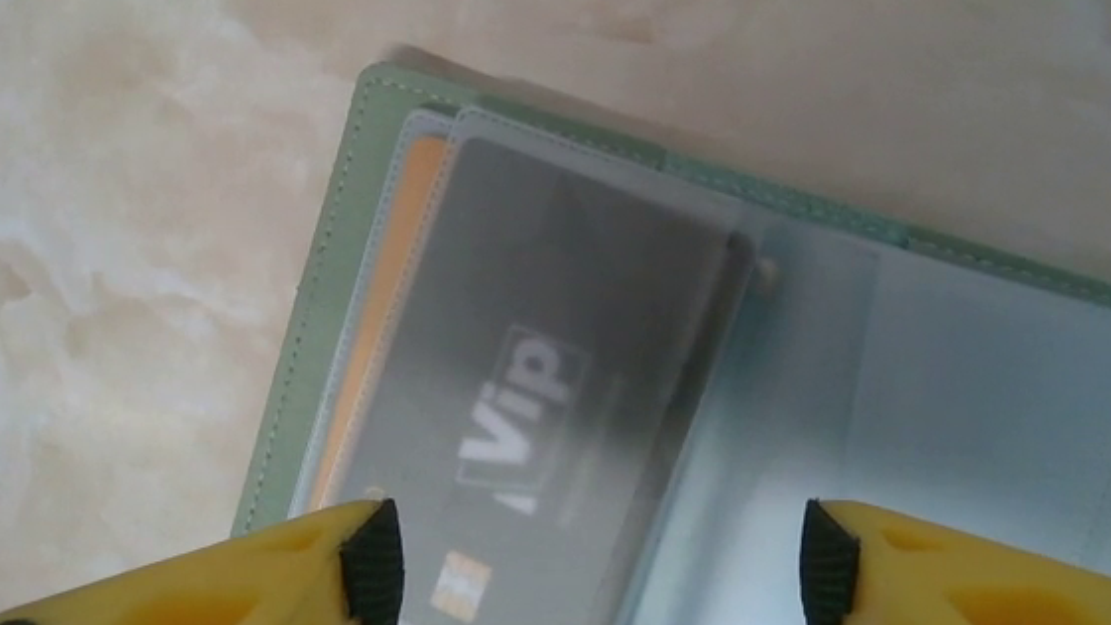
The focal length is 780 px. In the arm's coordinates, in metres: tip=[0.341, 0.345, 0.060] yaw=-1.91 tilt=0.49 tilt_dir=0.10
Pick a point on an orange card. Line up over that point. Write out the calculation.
Orange card: at (385, 268)
Spot straight below the gripper: (652, 452)
Gap right in the image ≈ -0.050 m
Gap up in the image ≈ 0.030 m
Image right, in the arm's axes = (cos(yaw), sin(yaw)) = (cos(-1.91), sin(-1.91)) = (-0.333, -0.943)
Image up, in the arm's axes = (-sin(yaw), cos(yaw)) = (0.943, -0.333)
Move = gap right · image right + gap up · image up = -0.050 · (-0.333, -0.943) + 0.030 · (0.943, -0.333) = (0.045, 0.037) m
New position = tip + move = (0.341, 0.345) + (0.045, 0.037) = (0.386, 0.382) m
Length of the move = √(0.045² + 0.037²) = 0.058 m
Lined up before moving (within 0.02 m)? 0.058 ≥ 0.02, so no
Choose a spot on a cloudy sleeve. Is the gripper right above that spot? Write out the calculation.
Cloudy sleeve: at (994, 395)
Spot straight below the gripper: (652, 452)
Gap right in the image ≈ 0.054 m
Gap up in the image ≈ 0.012 m
Image right, in the arm's axes = (cos(yaw), sin(yaw)) = (cos(-1.91), sin(-1.91)) = (-0.333, -0.943)
Image up, in the arm's axes = (-sin(yaw), cos(yaw)) = (0.943, -0.333)
Move = gap right · image right + gap up · image up = 0.054 · (-0.333, -0.943) + 0.012 · (0.943, -0.333) = (-0.007, -0.055) m
New position = tip + move = (0.341, 0.345) + (-0.007, -0.055) = (0.334, 0.290) m
Length of the move = √((-0.007)² + (-0.055)²) = 0.055 m
Lined up (within 0.02 m)? 0.055 ≥ 0.02, so no
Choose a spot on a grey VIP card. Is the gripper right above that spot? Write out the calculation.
Grey VIP card: at (558, 415)
Spot straight below the gripper: (652, 452)
Gap right in the image ≈ -0.016 m
Gap up in the image ≈ 0.006 m
Image right, in the arm's axes = (cos(yaw), sin(yaw)) = (cos(-1.91), sin(-1.91)) = (-0.333, -0.943)
Image up, in the arm's axes = (-sin(yaw), cos(yaw)) = (0.943, -0.333)
Move = gap right · image right + gap up · image up = -0.016 · (-0.333, -0.943) + 0.006 · (0.943, -0.333) = (0.011, 0.013) m
New position = tip + move = (0.341, 0.345) + (0.011, 0.013) = (0.352, 0.358) m
Length of the move = √(0.011² + 0.013²) = 0.017 m
Lined up (within 0.02 m)? 0.017 < 0.02, so yes
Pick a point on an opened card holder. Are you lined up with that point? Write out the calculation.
Opened card holder: at (320, 336)
Spot straight below the gripper: (652, 452)
Gap right in the image ≈ -0.066 m
Gap up in the image ≈ 0.017 m
Image right, in the arm's axes = (cos(yaw), sin(yaw)) = (cos(-1.91), sin(-1.91)) = (-0.333, -0.943)
Image up, in the arm's axes = (-sin(yaw), cos(yaw)) = (0.943, -0.333)
Move = gap right · image right + gap up · image up = -0.066 · (-0.333, -0.943) + 0.017 · (0.943, -0.333) = (0.038, 0.057) m
New position = tip + move = (0.341, 0.345) + (0.038, 0.057) = (0.379, 0.402) m
Length of the move = √(0.038² + 0.057²) = 0.069 m
Lined up (within 0.02 m)? 0.069 ≥ 0.02, so no
